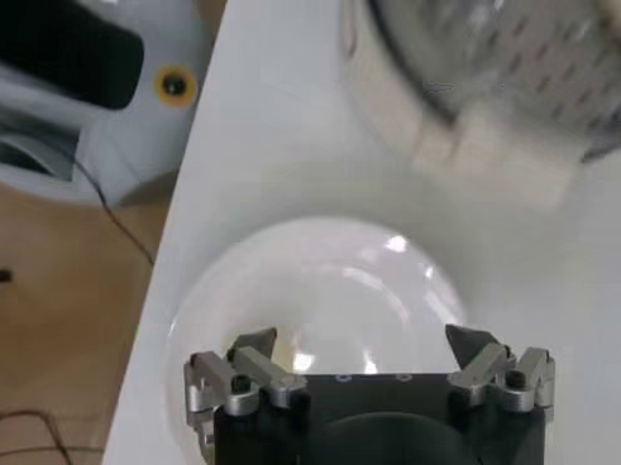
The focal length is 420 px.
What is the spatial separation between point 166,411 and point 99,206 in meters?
0.701

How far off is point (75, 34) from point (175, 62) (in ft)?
0.598

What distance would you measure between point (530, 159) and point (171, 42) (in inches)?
34.07

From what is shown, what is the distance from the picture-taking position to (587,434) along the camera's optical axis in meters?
0.460

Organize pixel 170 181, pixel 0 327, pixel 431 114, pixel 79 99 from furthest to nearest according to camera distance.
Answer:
pixel 0 327 → pixel 170 181 → pixel 79 99 → pixel 431 114

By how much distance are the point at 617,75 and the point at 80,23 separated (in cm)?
91.7

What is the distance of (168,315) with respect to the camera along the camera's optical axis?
426 mm

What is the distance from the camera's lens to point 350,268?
42.8cm

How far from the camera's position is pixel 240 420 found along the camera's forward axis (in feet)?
0.473

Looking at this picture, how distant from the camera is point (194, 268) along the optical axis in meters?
0.428

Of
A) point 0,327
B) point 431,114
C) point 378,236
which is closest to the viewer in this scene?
point 431,114

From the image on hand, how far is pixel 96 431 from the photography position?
1.149 m

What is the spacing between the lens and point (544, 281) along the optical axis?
45.5 cm

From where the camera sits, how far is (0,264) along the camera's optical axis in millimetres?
1132

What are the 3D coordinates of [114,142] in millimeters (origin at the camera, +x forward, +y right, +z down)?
(911, -410, -189)

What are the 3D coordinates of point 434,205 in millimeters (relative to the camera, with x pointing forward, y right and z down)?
(446, 135, -29)

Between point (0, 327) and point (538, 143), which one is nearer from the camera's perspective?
point (538, 143)

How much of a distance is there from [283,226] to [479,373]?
27.4 centimetres

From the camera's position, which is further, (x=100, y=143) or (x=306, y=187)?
(x=100, y=143)

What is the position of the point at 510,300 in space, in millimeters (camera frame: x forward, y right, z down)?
(452, 226, 77)

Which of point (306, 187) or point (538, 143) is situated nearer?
point (538, 143)

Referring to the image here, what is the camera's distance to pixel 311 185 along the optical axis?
1.430 feet

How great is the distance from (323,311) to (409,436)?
0.306 metres
